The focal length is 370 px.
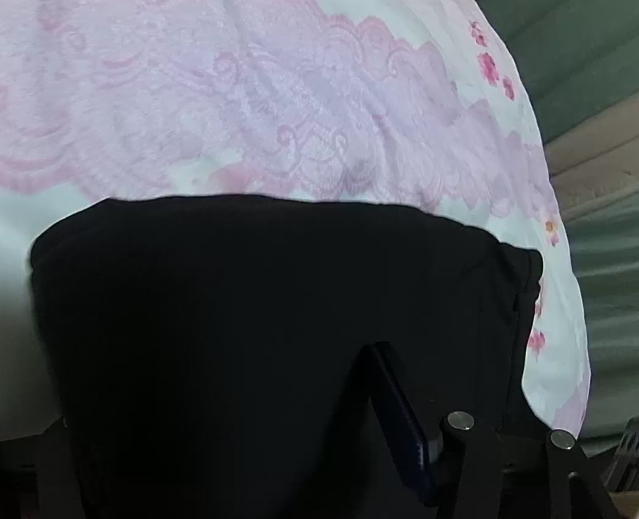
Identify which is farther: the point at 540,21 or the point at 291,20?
the point at 540,21

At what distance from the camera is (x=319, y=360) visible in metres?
0.110

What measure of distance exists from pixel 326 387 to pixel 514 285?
0.175 m

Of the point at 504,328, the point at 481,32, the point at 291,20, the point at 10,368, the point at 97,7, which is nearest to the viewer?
the point at 10,368

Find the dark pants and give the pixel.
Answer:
(273, 314)

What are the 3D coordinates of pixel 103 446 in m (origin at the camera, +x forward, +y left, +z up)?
(0.068, 0.048, -0.044)

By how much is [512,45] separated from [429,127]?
1315 millimetres

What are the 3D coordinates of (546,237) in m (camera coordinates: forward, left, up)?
(0.479, -0.337, 0.031)

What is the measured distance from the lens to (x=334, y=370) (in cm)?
11.3

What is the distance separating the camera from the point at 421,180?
216 millimetres

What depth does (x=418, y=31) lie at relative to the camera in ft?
0.849

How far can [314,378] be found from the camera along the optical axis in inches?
4.26

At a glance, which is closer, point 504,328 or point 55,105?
point 55,105

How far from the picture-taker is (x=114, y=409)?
72mm

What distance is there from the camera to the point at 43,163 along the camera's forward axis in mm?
76

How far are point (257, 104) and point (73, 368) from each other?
114 mm

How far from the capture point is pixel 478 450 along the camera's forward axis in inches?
2.62

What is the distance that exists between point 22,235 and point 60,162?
0.075 ft
